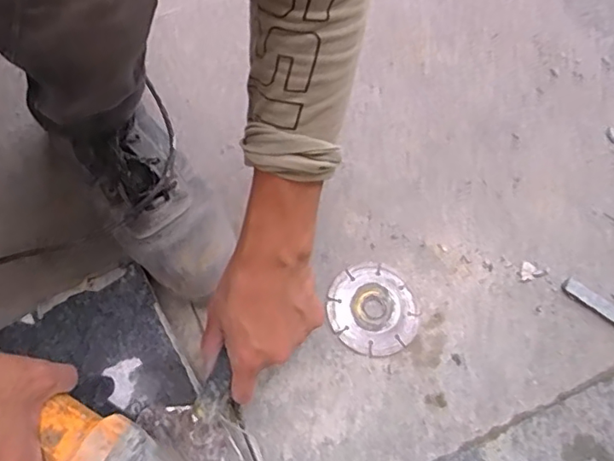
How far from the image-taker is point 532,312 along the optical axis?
633 mm

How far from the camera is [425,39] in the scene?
2.409 ft

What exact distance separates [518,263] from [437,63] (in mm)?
271

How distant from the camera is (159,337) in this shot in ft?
1.791

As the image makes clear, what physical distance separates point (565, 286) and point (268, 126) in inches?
16.79

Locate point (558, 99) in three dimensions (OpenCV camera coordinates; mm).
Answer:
(311, -164, 728)

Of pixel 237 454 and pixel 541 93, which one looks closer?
pixel 237 454

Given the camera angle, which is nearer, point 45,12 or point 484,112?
point 45,12

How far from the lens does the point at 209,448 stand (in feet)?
1.701

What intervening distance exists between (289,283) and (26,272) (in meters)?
0.317

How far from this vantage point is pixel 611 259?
66.5 cm

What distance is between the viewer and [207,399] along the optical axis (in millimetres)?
471

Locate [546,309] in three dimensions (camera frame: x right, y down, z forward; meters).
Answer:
(0.260, 0.086, 0.637)

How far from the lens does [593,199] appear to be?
684mm

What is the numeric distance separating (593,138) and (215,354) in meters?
0.536

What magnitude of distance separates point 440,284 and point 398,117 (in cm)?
21.0

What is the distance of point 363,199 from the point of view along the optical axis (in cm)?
64.5

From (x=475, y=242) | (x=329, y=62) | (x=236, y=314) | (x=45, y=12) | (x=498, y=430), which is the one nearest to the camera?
(x=45, y=12)

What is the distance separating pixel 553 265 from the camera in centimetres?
65.3

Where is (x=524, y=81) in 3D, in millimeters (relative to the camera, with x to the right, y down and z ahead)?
(274, -189, 734)

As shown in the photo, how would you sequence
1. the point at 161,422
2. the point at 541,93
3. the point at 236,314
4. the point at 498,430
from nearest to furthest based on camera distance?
the point at 236,314 → the point at 161,422 → the point at 498,430 → the point at 541,93

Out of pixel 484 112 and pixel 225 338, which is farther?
pixel 484 112

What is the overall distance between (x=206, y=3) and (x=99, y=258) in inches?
14.17
